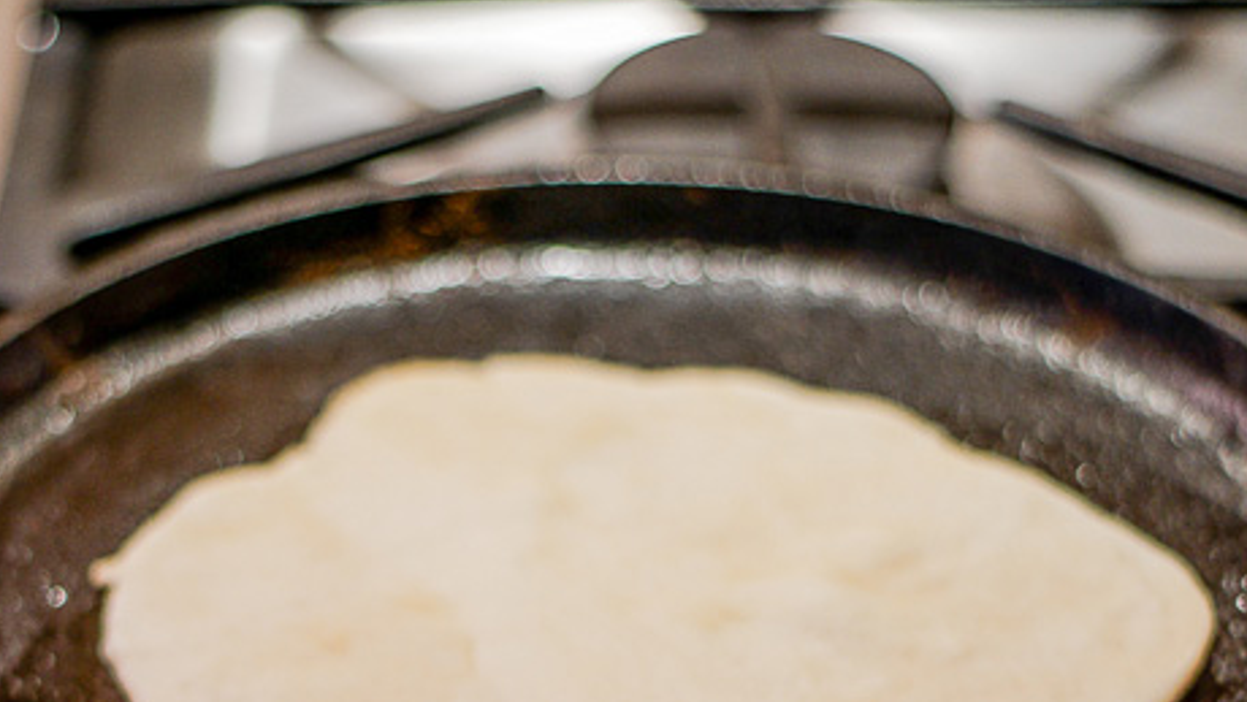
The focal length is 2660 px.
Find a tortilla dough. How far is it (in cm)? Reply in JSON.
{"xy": [641, 659], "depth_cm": 46.3}
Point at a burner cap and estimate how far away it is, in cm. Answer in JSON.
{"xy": [779, 101], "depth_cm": 57.0}
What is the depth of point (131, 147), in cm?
62.9
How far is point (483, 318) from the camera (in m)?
0.537
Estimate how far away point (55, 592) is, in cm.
47.6
